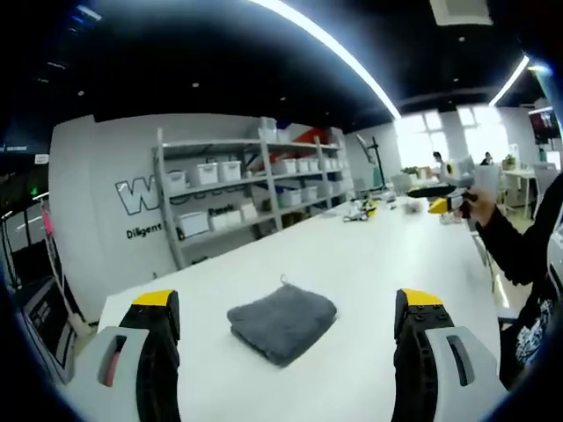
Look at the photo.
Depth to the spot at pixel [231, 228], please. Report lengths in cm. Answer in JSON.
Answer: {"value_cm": 234.6}
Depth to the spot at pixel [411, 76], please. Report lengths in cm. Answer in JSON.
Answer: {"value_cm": 254.9}
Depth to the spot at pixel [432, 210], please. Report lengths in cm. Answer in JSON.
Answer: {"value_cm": 29.9}
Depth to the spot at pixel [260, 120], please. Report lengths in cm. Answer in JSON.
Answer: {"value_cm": 274.4}
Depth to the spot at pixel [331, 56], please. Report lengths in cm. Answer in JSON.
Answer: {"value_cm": 204.2}
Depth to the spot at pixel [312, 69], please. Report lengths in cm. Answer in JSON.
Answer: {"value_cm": 234.6}
